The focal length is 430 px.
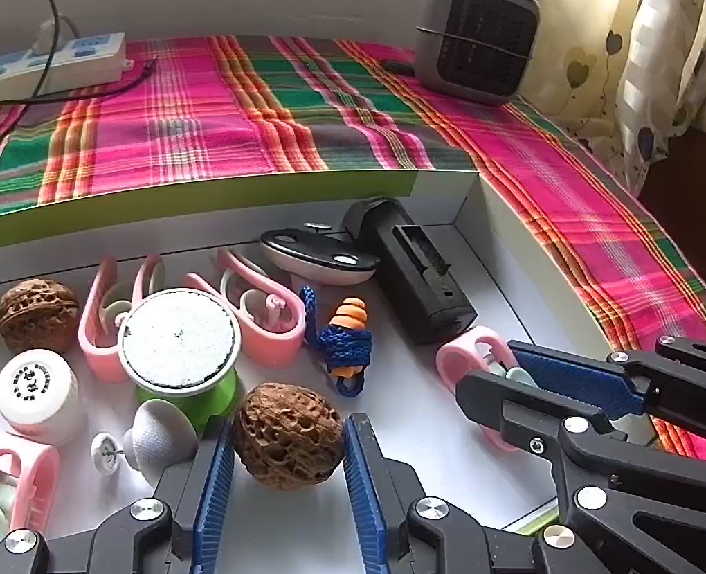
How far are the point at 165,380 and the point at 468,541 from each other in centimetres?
7.9

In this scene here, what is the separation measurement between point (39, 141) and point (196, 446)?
9.05 inches

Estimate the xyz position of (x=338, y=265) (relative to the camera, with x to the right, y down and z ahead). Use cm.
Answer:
(-0.5, -0.7, 14.7)

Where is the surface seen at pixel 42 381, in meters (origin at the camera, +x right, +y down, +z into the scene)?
(-0.090, 0.026, 0.098)

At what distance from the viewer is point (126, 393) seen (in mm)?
122

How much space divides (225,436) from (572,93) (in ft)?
2.42

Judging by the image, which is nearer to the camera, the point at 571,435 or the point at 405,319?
the point at 571,435

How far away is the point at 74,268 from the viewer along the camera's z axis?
14.4cm

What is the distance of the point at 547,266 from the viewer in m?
0.17

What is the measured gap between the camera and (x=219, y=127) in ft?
0.78

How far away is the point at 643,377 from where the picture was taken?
123 millimetres

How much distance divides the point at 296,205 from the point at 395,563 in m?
0.14

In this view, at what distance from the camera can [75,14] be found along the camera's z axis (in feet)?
1.12

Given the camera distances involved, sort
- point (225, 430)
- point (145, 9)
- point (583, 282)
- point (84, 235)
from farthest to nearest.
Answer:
1. point (145, 9)
2. point (583, 282)
3. point (84, 235)
4. point (225, 430)

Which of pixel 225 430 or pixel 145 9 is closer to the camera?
pixel 225 430

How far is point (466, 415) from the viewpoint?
141 mm

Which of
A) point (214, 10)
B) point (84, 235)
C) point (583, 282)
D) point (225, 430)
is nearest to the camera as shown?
point (225, 430)

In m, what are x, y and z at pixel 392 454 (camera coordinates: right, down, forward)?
(0.014, 0.055, 0.133)

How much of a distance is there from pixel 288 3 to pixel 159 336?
1.673 feet

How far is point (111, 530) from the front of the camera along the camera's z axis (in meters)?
0.06

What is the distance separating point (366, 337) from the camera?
14.1 centimetres

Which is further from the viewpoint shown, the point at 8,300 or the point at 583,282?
the point at 583,282

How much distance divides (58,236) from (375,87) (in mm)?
300
